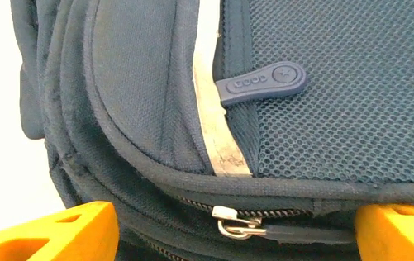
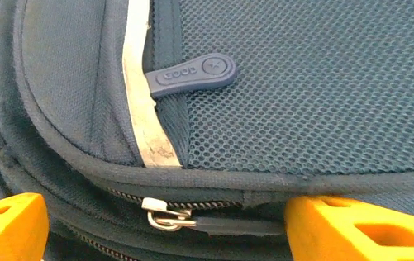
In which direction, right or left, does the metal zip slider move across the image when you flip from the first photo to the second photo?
left
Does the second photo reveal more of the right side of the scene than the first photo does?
yes
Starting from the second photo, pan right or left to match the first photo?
left
